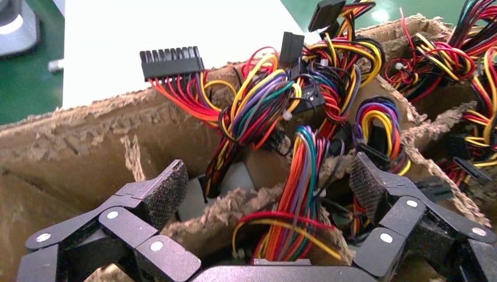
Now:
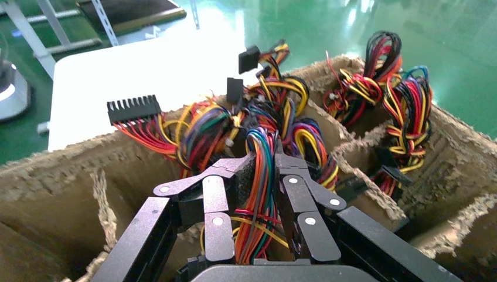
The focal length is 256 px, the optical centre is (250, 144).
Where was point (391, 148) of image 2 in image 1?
[467, 138]
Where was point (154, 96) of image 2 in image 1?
[196, 47]
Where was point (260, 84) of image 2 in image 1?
[326, 45]
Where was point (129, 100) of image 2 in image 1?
[167, 50]
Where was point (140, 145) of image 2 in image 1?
[176, 107]
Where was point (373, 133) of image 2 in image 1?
[446, 117]
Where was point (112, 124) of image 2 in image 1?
[146, 80]
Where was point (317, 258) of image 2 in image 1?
on the gripper
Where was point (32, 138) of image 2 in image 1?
[43, 76]
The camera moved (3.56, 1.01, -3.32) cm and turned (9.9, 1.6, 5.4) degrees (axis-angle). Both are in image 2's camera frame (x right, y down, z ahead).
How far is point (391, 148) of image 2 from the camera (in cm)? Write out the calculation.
In image 1: (467, 138)
Lens distortion: small
With the camera's turn undone = (467, 138) rotated by (-9.9, -1.6, -5.4) degrees = (456, 162)
Shift in x = 456 - 391 = 65 px
Pixels from centre = 456 - 250 = 206 px
Depth = (focal length * move right - pixels from centre * move ahead) / shift = (256 * 3.56 - 206 * (-3.32)) / 65 = (911.36 - (-683.92)) / 65 = 1595.28 / 65 = 24.5 cm
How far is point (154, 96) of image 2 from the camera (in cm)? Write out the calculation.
In image 1: (196, 47)
Lens distortion: small
With the camera's turn undone = (196, 47) rotated by (-9.9, -1.6, -5.4) degrees = (185, 100)
Shift in x = 185 - 154 = 31 px
Pixels from centre = 185 - 250 = -65 px
Depth = (focal length * move right - pixels from centre * move ahead) / shift = (256 * 3.56 - (-65) * (-3.32)) / 31 = (911.36 - 215.8) / 31 = 695.56 / 31 = 22.4 cm
